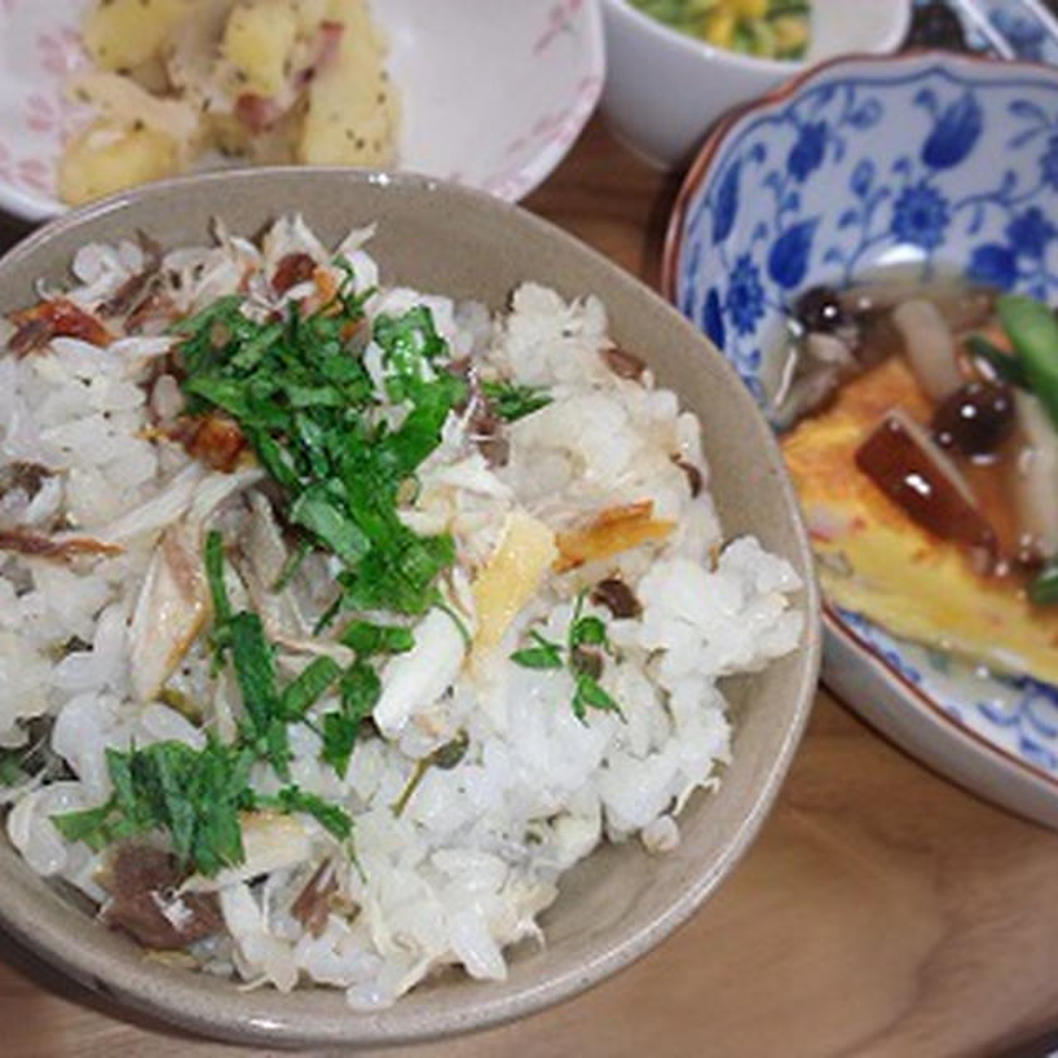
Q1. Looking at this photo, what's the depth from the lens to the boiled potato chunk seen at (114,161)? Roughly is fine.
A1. 51 centimeters

